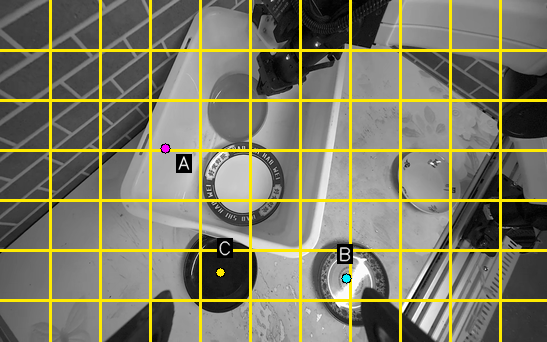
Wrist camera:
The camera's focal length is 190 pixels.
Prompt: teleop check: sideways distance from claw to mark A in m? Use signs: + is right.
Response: -0.180

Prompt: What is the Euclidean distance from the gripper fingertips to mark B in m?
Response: 0.388

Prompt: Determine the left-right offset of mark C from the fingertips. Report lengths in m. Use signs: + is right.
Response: -0.092

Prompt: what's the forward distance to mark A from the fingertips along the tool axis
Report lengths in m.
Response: 0.285

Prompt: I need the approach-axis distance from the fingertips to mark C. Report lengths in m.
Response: 0.224

